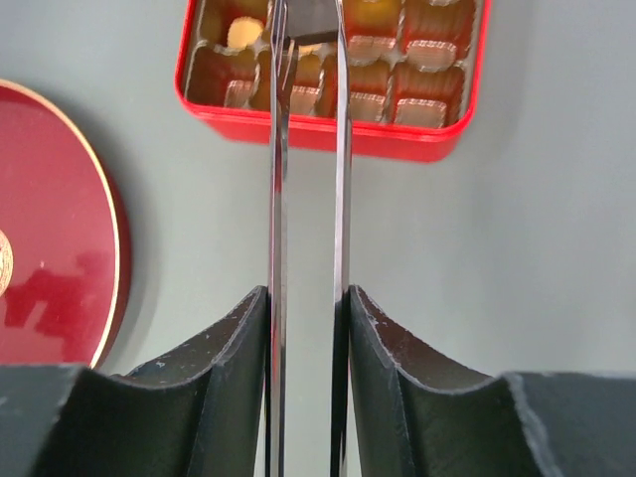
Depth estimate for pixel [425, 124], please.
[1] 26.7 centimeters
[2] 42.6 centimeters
[1]

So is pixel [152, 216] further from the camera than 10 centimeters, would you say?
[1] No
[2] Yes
[2]

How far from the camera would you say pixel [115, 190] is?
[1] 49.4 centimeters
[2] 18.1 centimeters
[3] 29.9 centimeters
[3]

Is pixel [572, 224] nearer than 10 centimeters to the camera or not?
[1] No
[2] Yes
[1]

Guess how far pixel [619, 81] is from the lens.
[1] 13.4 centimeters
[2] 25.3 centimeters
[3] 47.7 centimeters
[2]

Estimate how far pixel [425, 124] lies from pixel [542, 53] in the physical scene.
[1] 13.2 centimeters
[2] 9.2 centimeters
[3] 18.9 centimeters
[2]

